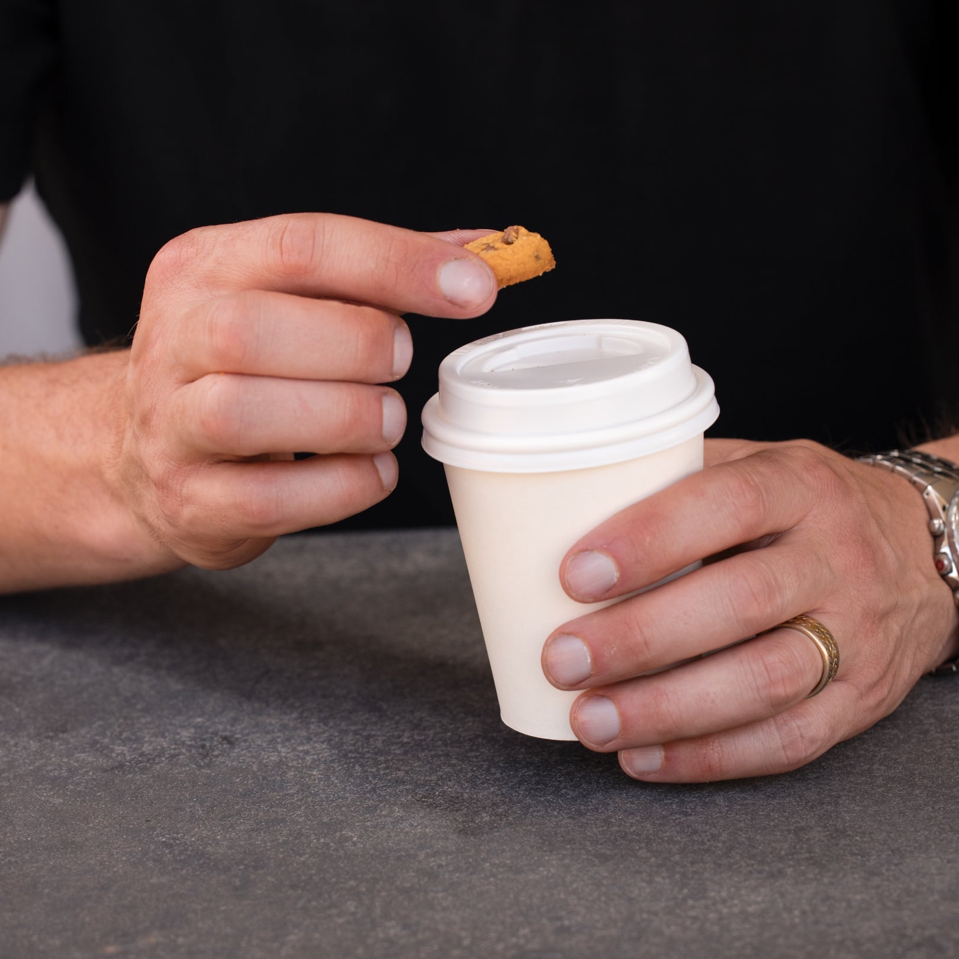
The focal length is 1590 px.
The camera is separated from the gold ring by 46 cm.
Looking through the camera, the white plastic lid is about 43 cm away.
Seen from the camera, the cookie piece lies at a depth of 48 cm.
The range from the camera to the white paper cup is 43 cm.
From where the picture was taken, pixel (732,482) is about 45 cm away.
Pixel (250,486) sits 48 cm from the camera.
